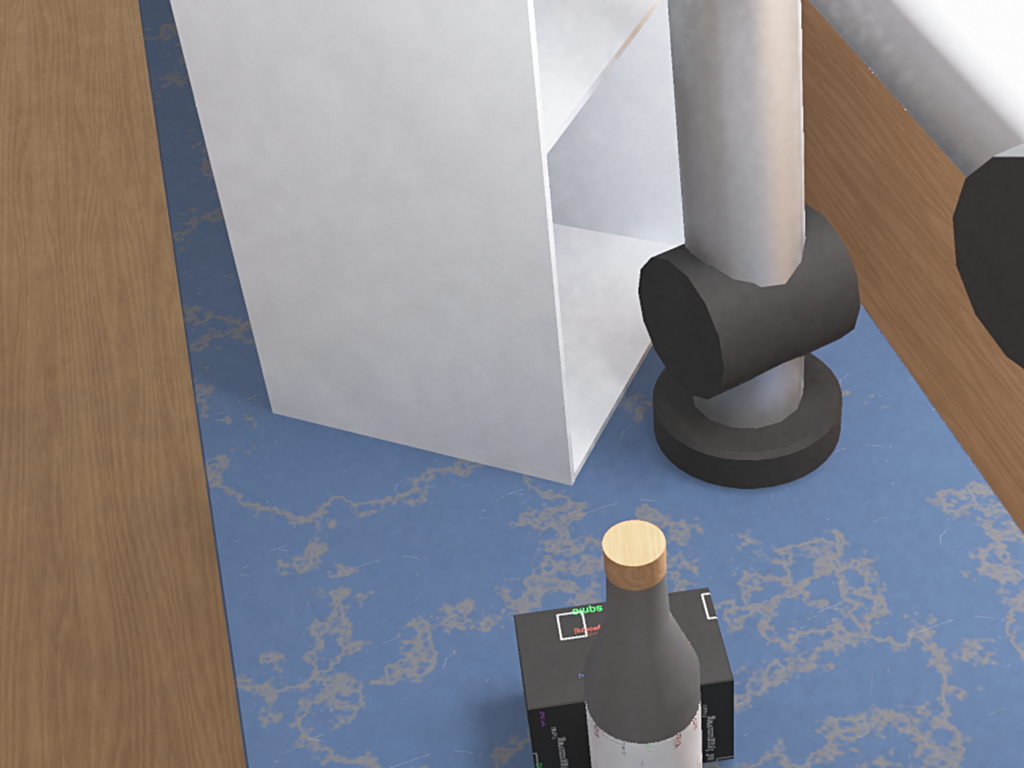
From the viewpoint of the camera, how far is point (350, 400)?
116.7 centimetres

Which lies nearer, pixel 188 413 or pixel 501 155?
pixel 501 155

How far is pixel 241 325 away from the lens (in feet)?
4.275

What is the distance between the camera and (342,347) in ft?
3.719

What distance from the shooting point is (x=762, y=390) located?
3.544ft

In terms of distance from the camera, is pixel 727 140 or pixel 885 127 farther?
pixel 885 127

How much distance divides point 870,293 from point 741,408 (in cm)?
76.5

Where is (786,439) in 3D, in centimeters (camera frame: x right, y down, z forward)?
(18.8, 3.8, 109.0)

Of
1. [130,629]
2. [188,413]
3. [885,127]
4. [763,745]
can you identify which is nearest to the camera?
[763,745]

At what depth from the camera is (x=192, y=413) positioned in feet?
8.807

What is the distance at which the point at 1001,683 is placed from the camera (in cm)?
96.1

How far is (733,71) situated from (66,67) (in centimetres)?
302.3

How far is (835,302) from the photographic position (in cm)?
104.9

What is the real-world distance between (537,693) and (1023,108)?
0.419 metres

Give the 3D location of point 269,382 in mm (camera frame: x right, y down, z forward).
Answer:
(-182, -1, 1193)

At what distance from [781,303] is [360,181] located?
0.928 ft

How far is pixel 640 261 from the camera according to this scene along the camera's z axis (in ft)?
4.300

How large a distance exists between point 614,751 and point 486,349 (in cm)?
33.6

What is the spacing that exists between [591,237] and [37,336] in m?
1.805

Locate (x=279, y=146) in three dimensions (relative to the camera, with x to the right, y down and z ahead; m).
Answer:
(-0.151, -0.154, 1.034)

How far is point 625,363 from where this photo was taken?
47.75 inches

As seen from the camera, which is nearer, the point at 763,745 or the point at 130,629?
the point at 763,745

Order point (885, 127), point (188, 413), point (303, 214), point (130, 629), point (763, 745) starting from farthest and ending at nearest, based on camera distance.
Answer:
point (188, 413)
point (130, 629)
point (885, 127)
point (303, 214)
point (763, 745)
